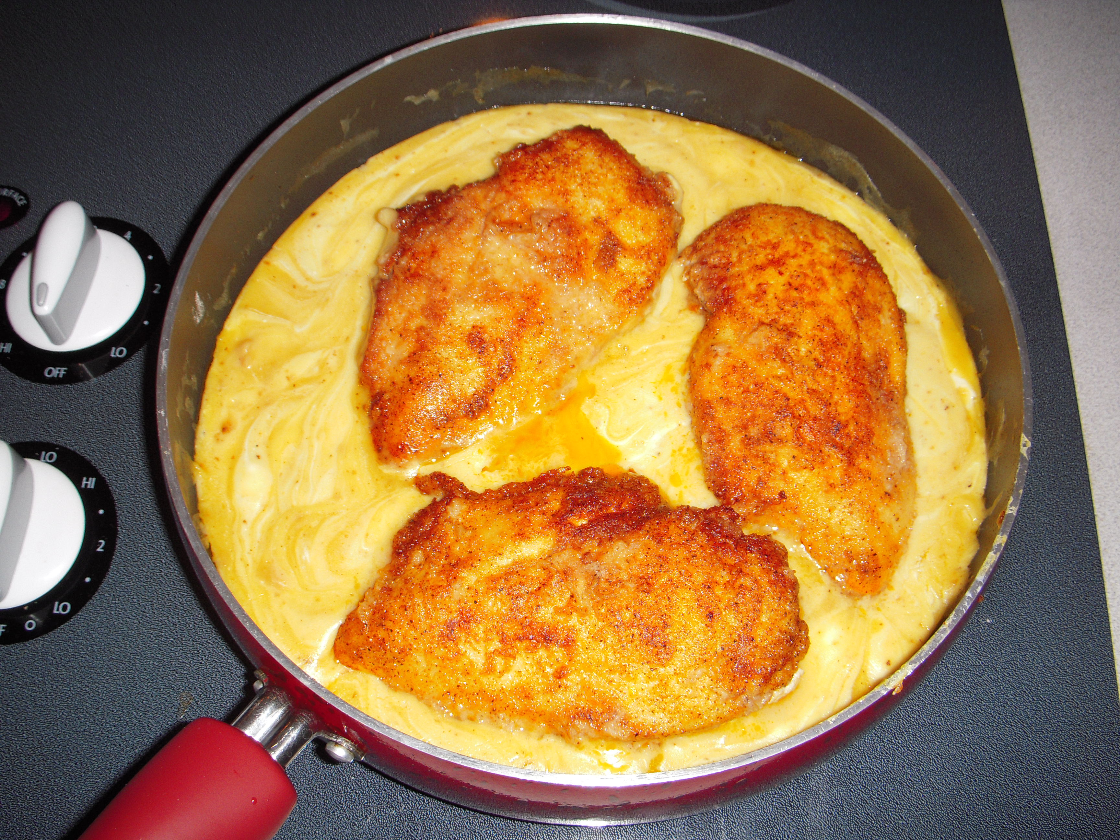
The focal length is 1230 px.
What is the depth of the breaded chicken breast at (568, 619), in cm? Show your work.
Endpoints: (386, 565), (807, 649)
True size ≈ 14.8 cm
Apparent size = √((807 - 386)² + (649 - 565)²) = 429 px
Distance = focal length · true size / apparent size = 1230 · 14.8 / 429 = 42.4 cm
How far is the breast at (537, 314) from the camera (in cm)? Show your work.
Endpoints: (360, 379), (678, 211)
True size ≈ 14.2 cm
Apparent size = √((678 - 360)² + (379 - 211)²) = 360 px
Distance = focal length · true size / apparent size = 1230 · 14.2 / 360 = 48.5 cm
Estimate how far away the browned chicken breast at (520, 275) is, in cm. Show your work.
Endpoints: (360, 371), (674, 202)
True size ≈ 14.1 cm
Apparent size = √((674 - 360)² + (371 - 202)²) = 357 px
Distance = focal length · true size / apparent size = 1230 · 14.1 / 357 = 48.6 cm
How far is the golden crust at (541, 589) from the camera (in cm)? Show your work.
Endpoints: (384, 567), (806, 653)
True size ≈ 14.9 cm
Apparent size = √((806 - 384)² + (653 - 567)²) = 431 px
Distance = focal length · true size / apparent size = 1230 · 14.9 / 431 = 42.5 cm
